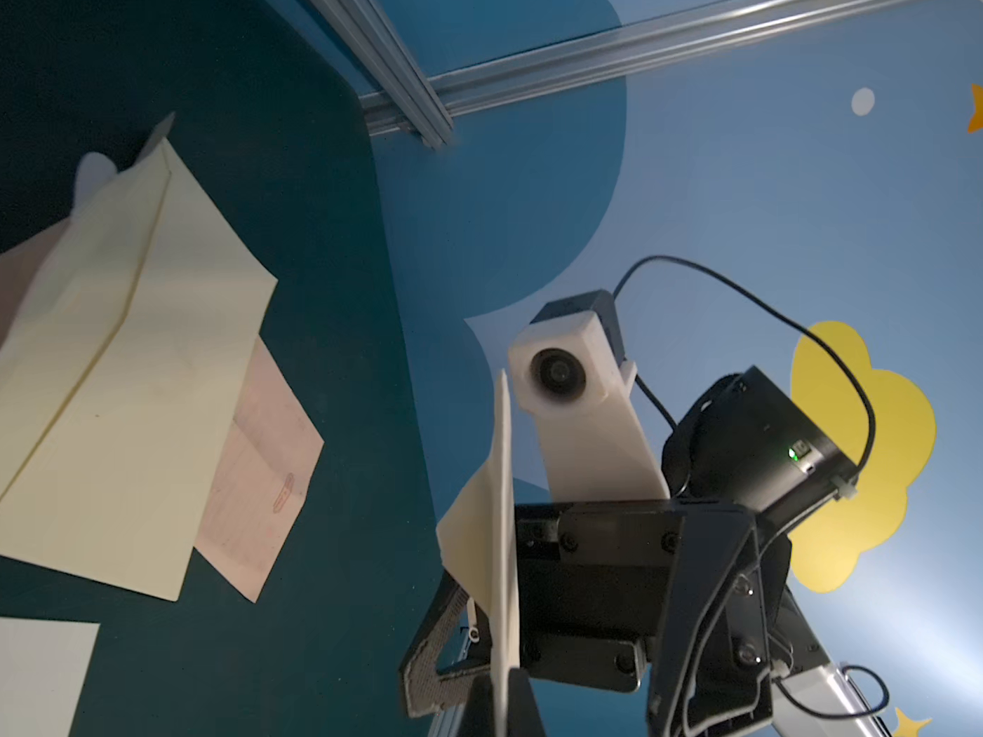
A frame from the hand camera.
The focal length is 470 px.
- Depth reading at the cream envelope near (74, 484)? [mm] Roughly is fine.
- 203 mm
- How long is the cream envelope near (74, 484) from one end to the other? [mm] Roughly is fine.
- 217 mm
- gripper aperture needed for the cream envelope near (74, 484)? [mm] Roughly is fine.
- 116 mm
